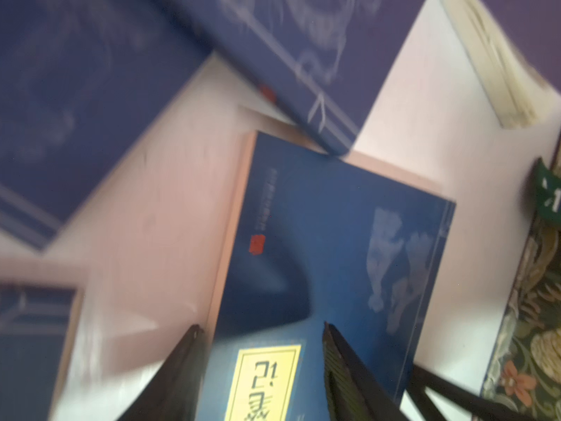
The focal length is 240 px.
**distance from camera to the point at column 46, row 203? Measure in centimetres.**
about 6.0 cm

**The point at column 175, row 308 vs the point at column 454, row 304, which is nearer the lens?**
the point at column 175, row 308

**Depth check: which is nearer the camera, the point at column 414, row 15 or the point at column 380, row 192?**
the point at column 414, row 15

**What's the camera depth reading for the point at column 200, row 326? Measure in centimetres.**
about 9.2 cm

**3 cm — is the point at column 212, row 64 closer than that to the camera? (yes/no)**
no

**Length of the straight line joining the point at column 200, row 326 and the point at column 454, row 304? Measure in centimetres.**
about 18.4 cm

